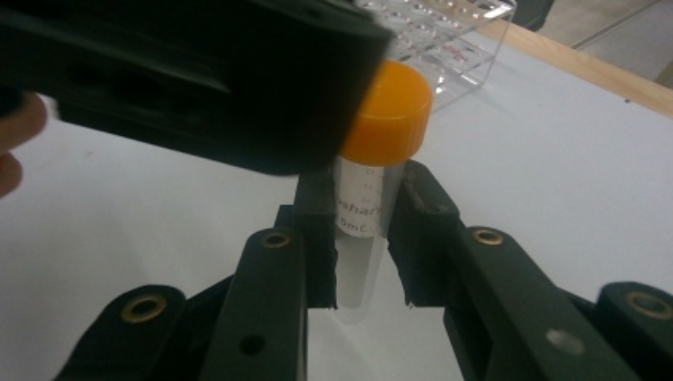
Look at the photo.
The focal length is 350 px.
(1) So how far away from us is the cap in this picture? Use cm. Roughly is fine. Say it as you would aloud.
Solution: six centimetres
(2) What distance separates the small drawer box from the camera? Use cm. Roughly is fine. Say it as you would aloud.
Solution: small drawer box not visible
(3) Is it the case that the point at (440, 323) lies farther from the camera than the point at (581, 123)?
Solution: nope
